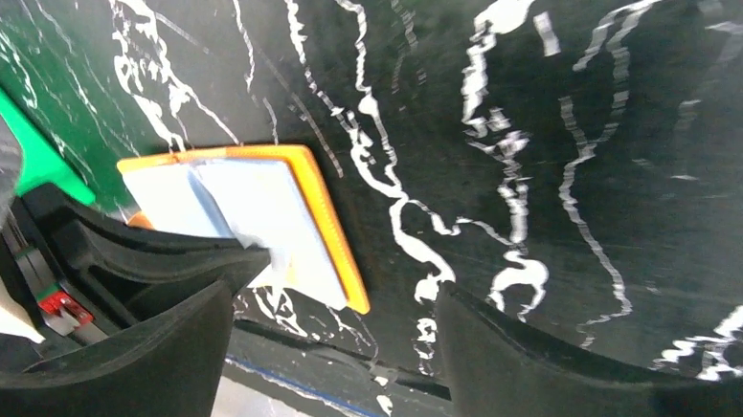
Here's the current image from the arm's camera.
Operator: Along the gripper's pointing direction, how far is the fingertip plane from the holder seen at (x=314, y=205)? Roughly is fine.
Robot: 6 centimetres
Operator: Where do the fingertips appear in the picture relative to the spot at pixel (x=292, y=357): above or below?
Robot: Above
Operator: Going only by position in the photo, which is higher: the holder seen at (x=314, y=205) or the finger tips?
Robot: The holder seen at (x=314, y=205)
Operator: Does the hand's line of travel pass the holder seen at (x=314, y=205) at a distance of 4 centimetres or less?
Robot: Yes
